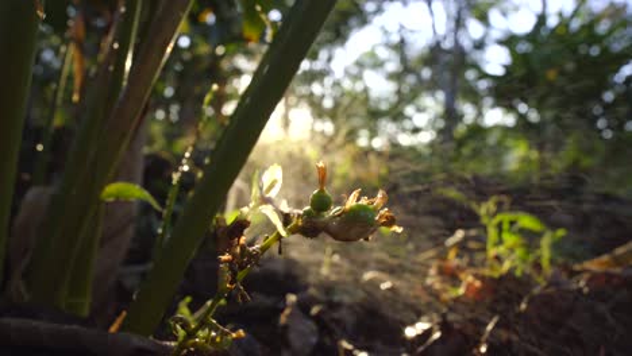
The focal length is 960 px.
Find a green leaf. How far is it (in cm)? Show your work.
Pixel: (128, 193)
Endpoints: (103, 189), (160, 205)
Size in the image = sqrt((160 - 103)^2 + (205 - 189)^2) = 59 px
Physical size: about 3.6 cm
Depth = focal length * physical size / size in the image = 960 * 3.6 / 59 = 58.6 cm
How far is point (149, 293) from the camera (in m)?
0.534
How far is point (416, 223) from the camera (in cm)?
80.0
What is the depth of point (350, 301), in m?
0.727
